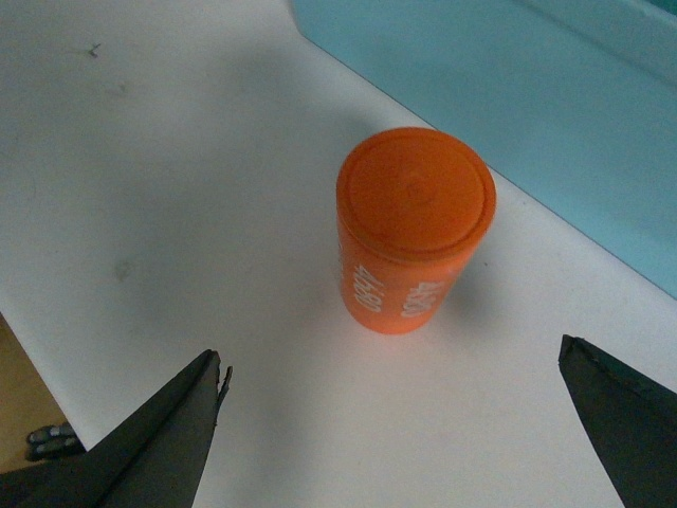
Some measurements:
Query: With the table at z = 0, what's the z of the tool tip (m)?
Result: 0.083 m
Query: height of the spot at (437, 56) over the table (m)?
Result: 0.047 m
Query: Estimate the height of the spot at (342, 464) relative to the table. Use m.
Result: 0.000 m
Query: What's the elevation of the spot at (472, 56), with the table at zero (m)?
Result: 0.057 m
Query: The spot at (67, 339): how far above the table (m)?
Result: 0.000 m
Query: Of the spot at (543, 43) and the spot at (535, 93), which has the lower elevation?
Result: the spot at (535, 93)
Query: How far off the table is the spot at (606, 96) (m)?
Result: 0.074 m
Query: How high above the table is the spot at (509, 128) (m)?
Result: 0.033 m
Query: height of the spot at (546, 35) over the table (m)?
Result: 0.082 m
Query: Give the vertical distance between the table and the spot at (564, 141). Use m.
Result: 0.045 m
